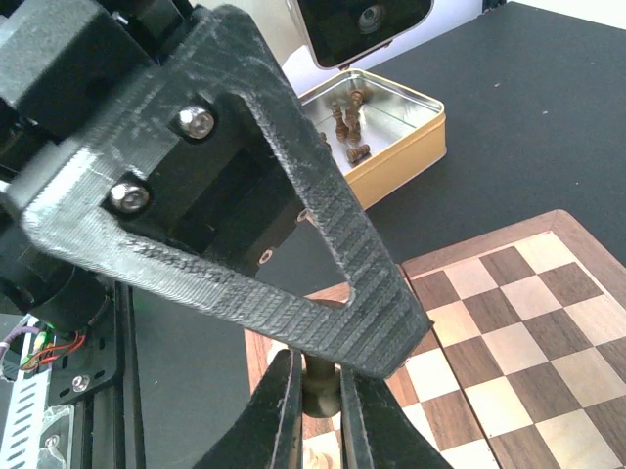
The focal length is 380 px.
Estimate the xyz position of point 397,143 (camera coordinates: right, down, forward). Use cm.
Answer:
(8.8, -9.2, 38.0)

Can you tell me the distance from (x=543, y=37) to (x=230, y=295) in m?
0.655

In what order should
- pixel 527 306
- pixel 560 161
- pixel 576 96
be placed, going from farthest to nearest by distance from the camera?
1. pixel 576 96
2. pixel 560 161
3. pixel 527 306

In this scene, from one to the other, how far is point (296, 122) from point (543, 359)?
0.249 m

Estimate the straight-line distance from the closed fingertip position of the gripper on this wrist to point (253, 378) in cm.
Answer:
21.8

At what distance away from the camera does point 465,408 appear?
0.239 metres

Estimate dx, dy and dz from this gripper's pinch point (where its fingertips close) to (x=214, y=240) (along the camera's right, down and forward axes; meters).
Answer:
(-0.033, -0.032, 0.027)

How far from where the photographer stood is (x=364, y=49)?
5.26 inches

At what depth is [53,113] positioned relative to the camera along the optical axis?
74mm

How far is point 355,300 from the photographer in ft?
0.243

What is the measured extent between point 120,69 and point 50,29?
0.042 feet

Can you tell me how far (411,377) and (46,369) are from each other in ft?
1.189

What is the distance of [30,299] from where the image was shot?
1.110ft

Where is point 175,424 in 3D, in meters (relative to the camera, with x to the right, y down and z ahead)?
(-0.109, 0.155, 0.311)

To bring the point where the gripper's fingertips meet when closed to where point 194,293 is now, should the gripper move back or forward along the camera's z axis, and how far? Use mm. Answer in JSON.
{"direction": "back", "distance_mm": 21}

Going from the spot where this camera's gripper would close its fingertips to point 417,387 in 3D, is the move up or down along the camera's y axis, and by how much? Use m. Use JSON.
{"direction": "down", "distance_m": 0.068}

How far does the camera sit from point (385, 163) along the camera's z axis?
38.9 cm

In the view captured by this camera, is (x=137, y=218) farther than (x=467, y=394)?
No

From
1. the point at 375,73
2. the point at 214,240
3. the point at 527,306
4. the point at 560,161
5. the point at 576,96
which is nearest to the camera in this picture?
the point at 214,240

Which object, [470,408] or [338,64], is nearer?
[338,64]

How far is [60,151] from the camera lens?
7.8 cm

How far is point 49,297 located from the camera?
35.5cm

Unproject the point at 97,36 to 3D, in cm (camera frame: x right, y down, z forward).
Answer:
(-4.0, -3.8, 7.2)

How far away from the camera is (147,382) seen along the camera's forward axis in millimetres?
344

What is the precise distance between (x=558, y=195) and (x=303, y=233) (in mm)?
249

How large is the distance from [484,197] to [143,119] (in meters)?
0.365

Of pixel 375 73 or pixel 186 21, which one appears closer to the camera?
pixel 186 21
